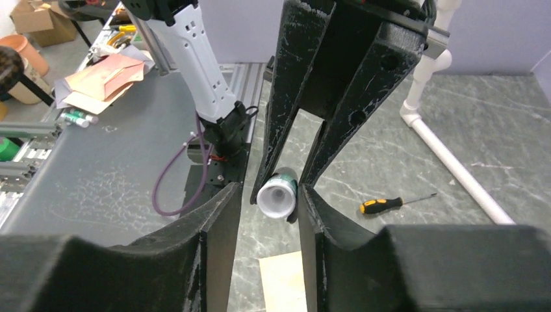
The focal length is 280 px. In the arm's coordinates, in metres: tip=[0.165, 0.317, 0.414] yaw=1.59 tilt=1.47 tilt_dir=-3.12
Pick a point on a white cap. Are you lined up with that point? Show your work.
White cap: pixel (276, 197)
Where the gripper would land if it went straight down: (269, 190)
Offset right in the image ≈ 0.003 m
Offset up in the image ≈ -0.003 m
Image right, in the arm's axes = (cos(yaw), sin(yaw)) = (cos(1.59), sin(1.59)) = (-0.019, 1.000)
Image up, in the arm's axes = (-sin(yaw), cos(yaw)) = (-1.000, -0.019)
Move = offset right * image right + offset up * image up = 0.003 * (-0.019, 1.000) + (-0.003) * (-1.000, -0.019) = (0.003, 0.003) m
New position = tip + move = (0.165, 0.317) + (0.003, 0.003) = (0.168, 0.320) m
Distance to move = sqrt(0.003^2 + 0.003^2) = 0.004 m
Lined up (within 0.02 m)? 0.004 < 0.02, so yes
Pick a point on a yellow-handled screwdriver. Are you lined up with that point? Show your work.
Yellow-handled screwdriver: pixel (375, 206)
Where the gripper would land if it went straight down: (269, 190)
Offset right in the image ≈ 0.164 m
Offset up in the image ≈ 0.153 m (measured parallel to the ground, though from here the point appears below the landing spot)
Image right, in the arm's axes = (cos(yaw), sin(yaw)) = (cos(1.59), sin(1.59)) = (-0.019, 1.000)
Image up, in the arm's axes = (-sin(yaw), cos(yaw)) = (-1.000, -0.019)
Move = offset right * image right + offset up * image up = 0.164 * (-0.019, 1.000) + 0.153 * (-1.000, -0.019) = (-0.156, 0.161) m
New position = tip + move = (0.165, 0.317) + (-0.156, 0.161) = (0.009, 0.478) m
Distance to move = sqrt((-0.156)^2 + 0.161^2) = 0.224 m
Lined up (within 0.02 m)? 0.224 >= 0.02, so no
